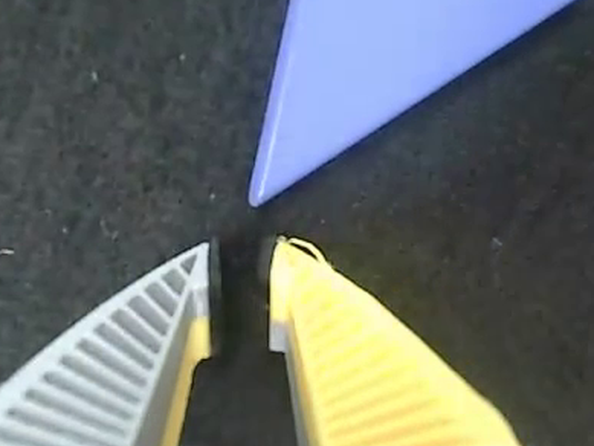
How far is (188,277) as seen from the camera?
11.3cm

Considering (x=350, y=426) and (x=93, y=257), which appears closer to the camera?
(x=350, y=426)

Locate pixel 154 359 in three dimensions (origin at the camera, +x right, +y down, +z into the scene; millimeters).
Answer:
(-20, 19, 97)

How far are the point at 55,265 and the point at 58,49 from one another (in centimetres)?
3.7

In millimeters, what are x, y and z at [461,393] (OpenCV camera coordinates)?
(21, 22, 94)

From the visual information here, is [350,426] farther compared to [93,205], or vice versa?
[93,205]

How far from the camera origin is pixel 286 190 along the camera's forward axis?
0.123 m

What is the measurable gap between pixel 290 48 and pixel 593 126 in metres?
0.057

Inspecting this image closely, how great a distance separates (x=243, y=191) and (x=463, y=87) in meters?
0.043

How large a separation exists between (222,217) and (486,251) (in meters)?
0.049

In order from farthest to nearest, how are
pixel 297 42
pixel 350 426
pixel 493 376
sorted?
pixel 493 376 > pixel 297 42 > pixel 350 426

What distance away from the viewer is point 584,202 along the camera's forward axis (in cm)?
13.1

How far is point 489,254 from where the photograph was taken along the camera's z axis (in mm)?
131

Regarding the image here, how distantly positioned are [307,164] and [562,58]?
4.9 centimetres

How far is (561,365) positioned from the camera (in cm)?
13.9

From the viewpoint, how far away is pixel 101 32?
0.112 metres

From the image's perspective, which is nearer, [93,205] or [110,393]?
[110,393]

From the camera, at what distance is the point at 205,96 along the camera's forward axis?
0.383 feet

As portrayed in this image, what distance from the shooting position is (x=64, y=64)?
0.369 feet

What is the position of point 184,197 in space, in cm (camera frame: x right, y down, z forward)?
(-2.0, -0.4, 12.1)

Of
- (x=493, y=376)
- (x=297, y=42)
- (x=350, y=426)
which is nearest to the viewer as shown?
(x=350, y=426)

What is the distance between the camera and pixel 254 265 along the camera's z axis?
4.96 inches

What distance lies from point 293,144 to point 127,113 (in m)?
0.029
